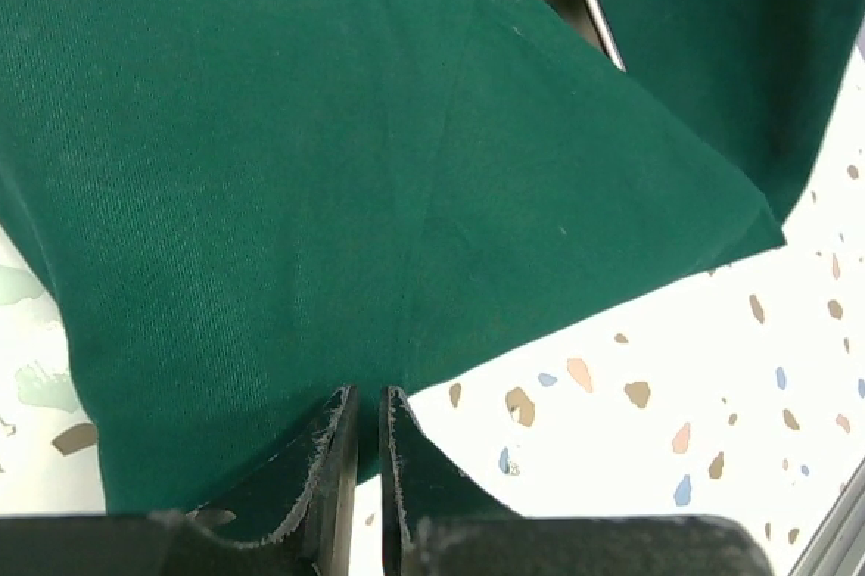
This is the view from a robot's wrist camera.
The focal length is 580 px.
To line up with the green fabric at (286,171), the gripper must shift left.
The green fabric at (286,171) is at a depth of 0.169 m.
